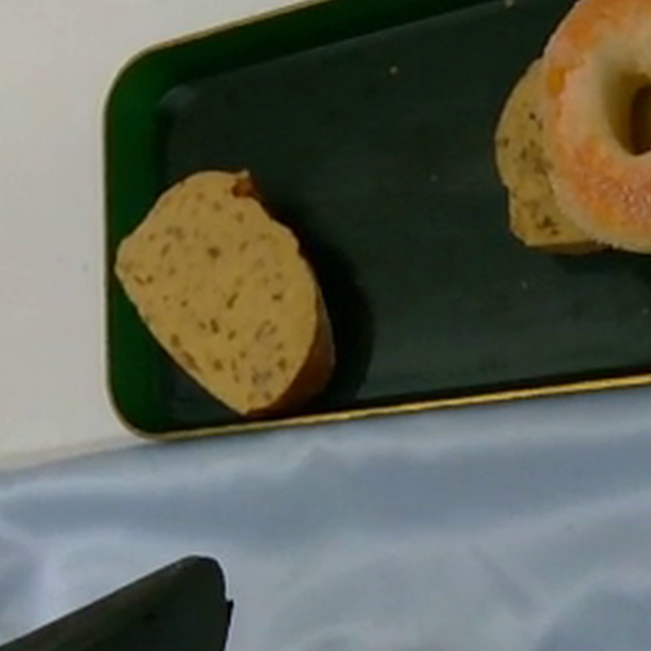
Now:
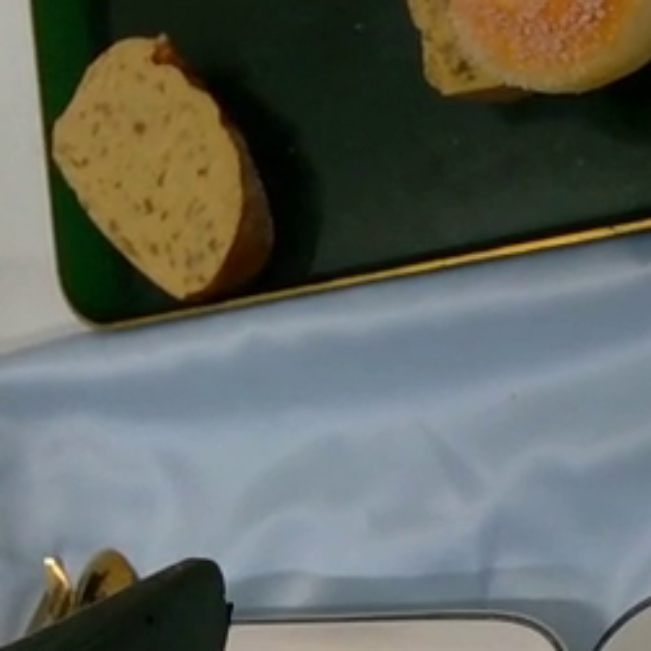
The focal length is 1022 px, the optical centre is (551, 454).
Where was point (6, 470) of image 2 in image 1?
[20, 577]
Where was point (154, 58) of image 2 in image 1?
[234, 190]
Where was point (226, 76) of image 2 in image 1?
[293, 213]
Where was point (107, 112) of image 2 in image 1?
[179, 236]
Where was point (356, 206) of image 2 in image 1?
[421, 339]
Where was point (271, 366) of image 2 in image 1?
[327, 484]
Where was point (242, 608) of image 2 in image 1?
out of view
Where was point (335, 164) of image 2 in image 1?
[402, 300]
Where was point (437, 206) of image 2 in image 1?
[502, 343]
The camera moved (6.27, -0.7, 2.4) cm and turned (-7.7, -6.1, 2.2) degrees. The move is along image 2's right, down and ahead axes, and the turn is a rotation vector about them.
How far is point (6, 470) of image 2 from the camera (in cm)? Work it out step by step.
Same point in image 1: (20, 577)
Lens distortion: small
Without the rotation = (20, 577) rotated by (7.7, 6.1, -2.2) degrees = (157, 454)
Shift in x = 157 − 6 = 151 px
Pixels from centre = 157 − 551 = -394 px
Depth = (focal length × move right − pixels from centre × move ahead) / shift = (1022 × 6.27 − (-394) × 2.4) / 151 = (6407.94 − (-945.6)) / 151 = 7353.54 / 151 = 48.7 cm
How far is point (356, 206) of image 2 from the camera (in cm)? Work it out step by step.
Same point in image 1: (421, 339)
Lens distortion: small
Without the rotation = (421, 339) rotated by (7.7, 6.1, -2.2) degrees = (522, 201)
Shift in x = 522 − 356 = 166 px
Pixels from centre = 522 − 551 = -29 px
Depth = (focal length × move right − pixels from centre × move ahead) / shift = (1022 × 6.27 − (-29) × 2.4) / 166 = (6407.94 − (-69.6)) / 166 = 6477.54 / 166 = 39.0 cm
